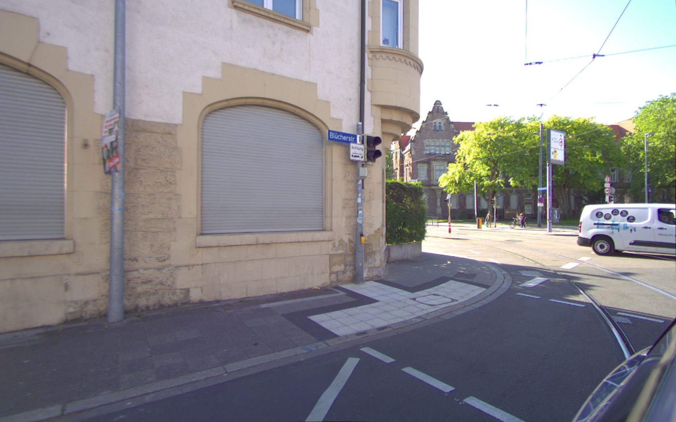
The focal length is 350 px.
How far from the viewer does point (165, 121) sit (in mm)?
5551

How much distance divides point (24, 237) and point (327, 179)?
492 centimetres

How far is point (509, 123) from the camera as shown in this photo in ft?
139

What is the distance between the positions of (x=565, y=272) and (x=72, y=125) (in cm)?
1068

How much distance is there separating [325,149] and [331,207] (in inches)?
46.7

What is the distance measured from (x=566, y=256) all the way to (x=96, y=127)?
544 inches

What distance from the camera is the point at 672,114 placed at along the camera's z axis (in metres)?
41.0

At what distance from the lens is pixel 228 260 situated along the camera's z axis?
6039mm

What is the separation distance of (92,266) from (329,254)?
4.01 metres

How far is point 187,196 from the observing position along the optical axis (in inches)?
226

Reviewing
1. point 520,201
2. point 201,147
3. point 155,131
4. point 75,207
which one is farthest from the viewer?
point 520,201

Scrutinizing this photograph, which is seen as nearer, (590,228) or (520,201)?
(590,228)

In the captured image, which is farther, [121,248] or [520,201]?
[520,201]

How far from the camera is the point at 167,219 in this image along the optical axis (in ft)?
18.2

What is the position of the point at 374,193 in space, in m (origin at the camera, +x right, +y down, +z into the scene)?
(0.92, -0.29, 7.87)

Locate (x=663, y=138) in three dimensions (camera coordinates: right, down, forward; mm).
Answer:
(38598, -7709, 40863)

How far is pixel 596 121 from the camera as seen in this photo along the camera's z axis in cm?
3959

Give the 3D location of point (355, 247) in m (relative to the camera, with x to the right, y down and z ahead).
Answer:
(0.48, 0.84, 7.49)

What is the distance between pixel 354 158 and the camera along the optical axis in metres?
7.20

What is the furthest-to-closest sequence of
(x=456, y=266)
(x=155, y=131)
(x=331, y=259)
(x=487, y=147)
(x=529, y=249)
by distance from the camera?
(x=487, y=147) > (x=529, y=249) > (x=456, y=266) > (x=331, y=259) > (x=155, y=131)

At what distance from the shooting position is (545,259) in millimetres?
11167

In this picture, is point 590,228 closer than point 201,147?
No

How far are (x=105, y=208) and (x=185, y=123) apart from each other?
5.67 feet
